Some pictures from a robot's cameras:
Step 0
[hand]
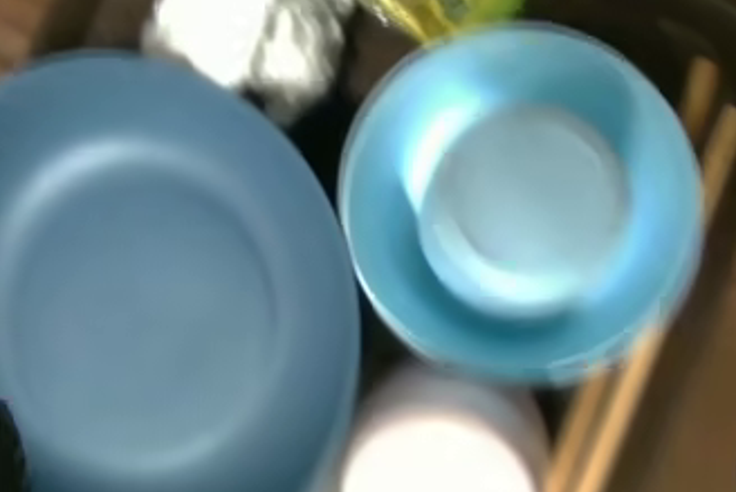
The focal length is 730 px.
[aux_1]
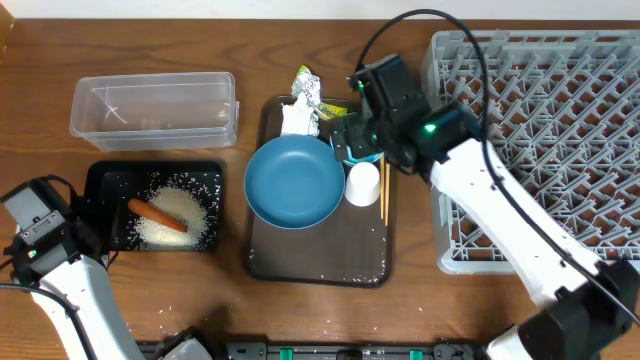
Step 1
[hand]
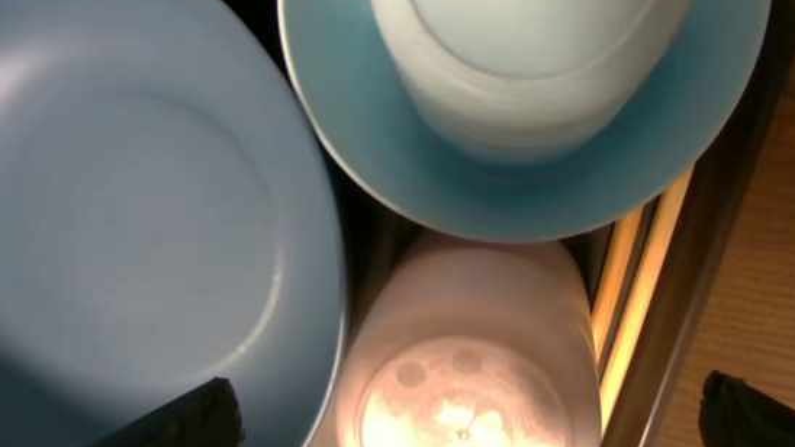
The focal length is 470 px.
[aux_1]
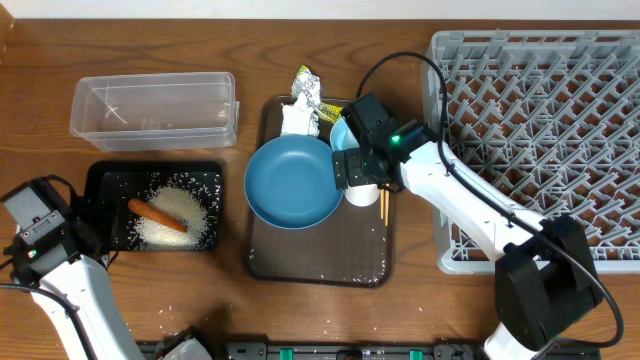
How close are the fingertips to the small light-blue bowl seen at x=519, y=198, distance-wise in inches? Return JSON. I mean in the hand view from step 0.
{"answer_in": 5}

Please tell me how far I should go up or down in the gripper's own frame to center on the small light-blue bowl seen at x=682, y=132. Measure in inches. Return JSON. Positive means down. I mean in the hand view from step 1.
{"down_in": -2}

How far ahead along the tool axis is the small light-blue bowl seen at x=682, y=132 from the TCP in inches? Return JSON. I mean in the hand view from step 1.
{"answer_in": 2}

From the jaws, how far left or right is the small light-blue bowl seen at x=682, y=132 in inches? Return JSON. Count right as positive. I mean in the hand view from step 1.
{"right_in": 2}

